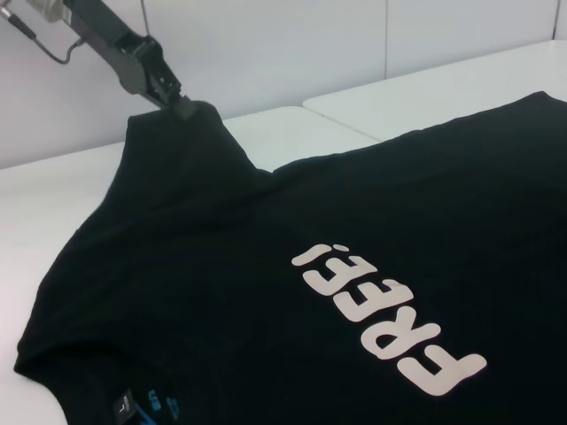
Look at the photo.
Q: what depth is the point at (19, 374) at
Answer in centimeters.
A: 35 cm
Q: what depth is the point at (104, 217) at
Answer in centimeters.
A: 52 cm
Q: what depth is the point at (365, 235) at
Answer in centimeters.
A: 47 cm
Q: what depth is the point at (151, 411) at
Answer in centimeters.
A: 31 cm
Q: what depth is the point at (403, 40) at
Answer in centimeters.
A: 92 cm
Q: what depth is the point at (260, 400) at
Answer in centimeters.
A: 31 cm
